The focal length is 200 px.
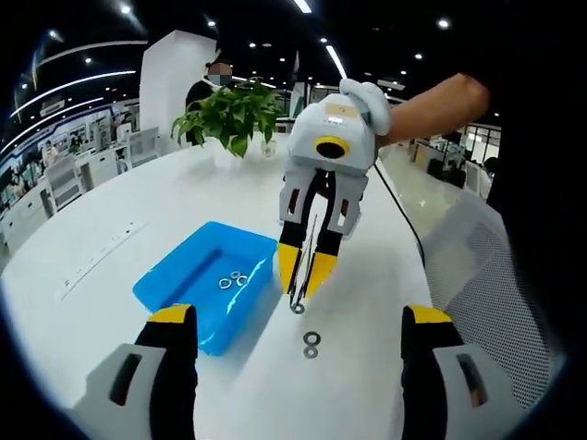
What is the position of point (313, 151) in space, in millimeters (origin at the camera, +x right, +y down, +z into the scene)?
(17, -57, 155)

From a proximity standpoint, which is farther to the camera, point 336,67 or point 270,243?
point 336,67

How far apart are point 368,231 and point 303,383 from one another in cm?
32.0

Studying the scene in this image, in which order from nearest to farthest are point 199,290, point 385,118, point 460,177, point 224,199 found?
point 385,118 → point 199,290 → point 224,199 → point 460,177

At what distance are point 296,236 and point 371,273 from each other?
174 mm

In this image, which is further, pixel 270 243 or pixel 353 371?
pixel 270 243

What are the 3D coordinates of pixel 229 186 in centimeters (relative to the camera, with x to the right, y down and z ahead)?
(-18.8, -9.9, 54.8)

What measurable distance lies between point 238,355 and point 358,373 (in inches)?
5.09

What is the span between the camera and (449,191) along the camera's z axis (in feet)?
11.12

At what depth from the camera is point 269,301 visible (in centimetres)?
23.5

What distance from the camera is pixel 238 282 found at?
25.3 cm

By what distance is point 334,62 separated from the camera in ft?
12.02

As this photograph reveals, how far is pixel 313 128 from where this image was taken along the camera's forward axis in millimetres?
132

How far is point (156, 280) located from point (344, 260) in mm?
283

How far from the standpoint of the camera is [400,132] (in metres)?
0.22

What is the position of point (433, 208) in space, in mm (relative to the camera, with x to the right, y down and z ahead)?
(2192, -184, 2499)

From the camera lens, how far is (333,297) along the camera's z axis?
9.71 inches

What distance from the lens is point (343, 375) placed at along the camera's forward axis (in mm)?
151

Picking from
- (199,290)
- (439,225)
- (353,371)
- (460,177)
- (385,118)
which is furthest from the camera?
(460,177)

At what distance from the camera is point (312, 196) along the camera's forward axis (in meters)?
0.20

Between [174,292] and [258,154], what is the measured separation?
0.80 metres

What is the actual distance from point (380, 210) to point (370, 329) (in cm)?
35.2

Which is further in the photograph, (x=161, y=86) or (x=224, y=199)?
(x=161, y=86)
